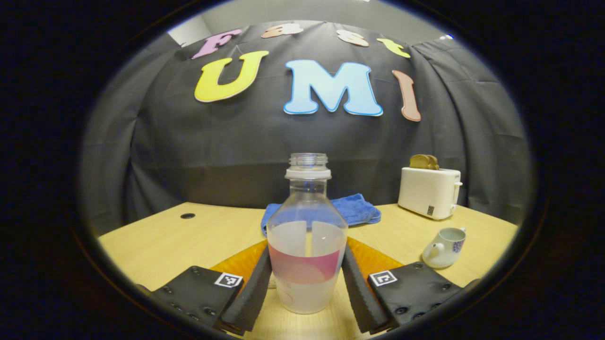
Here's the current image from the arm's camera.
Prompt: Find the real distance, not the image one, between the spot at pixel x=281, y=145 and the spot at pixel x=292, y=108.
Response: 15.6 centimeters.

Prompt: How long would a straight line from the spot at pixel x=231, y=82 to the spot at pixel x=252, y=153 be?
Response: 38.6 centimeters.

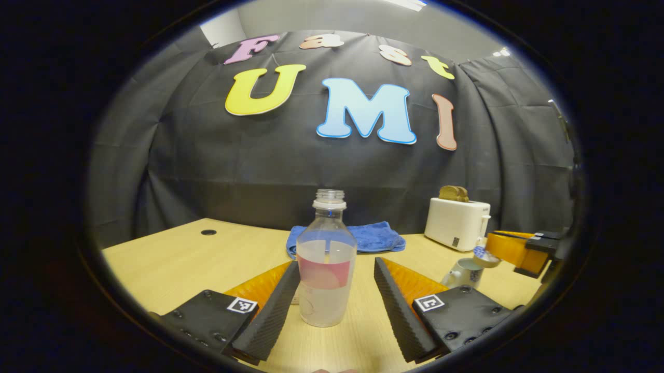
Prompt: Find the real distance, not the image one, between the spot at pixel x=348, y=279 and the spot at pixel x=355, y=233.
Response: 38.3 centimeters.

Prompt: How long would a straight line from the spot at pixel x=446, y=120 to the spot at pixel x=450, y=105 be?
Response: 14.4 centimeters.

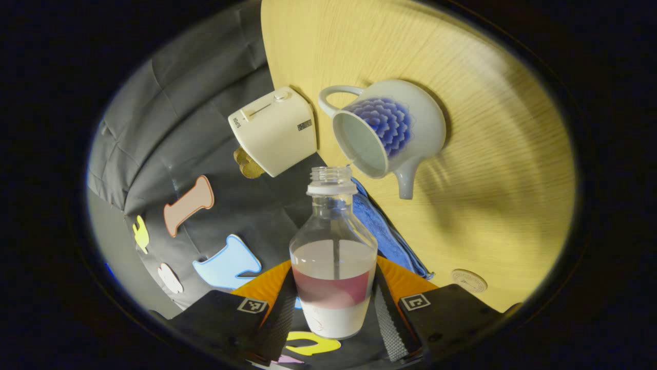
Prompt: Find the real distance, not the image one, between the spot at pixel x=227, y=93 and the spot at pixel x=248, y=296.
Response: 65.1 centimeters.

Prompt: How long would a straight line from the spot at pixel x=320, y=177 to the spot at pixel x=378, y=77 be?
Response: 13.8 centimeters.

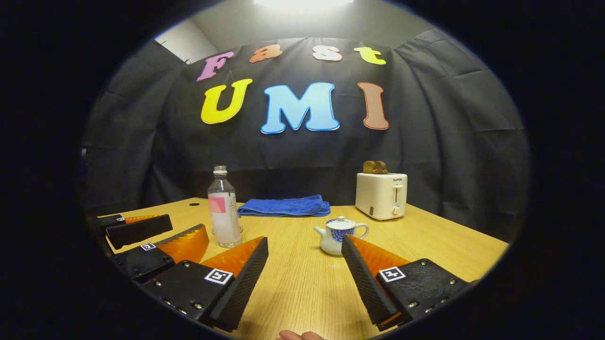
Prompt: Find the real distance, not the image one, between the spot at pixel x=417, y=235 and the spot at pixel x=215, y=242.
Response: 51.5 centimeters.

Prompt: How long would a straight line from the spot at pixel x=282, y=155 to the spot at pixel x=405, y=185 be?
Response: 50.5 centimeters.

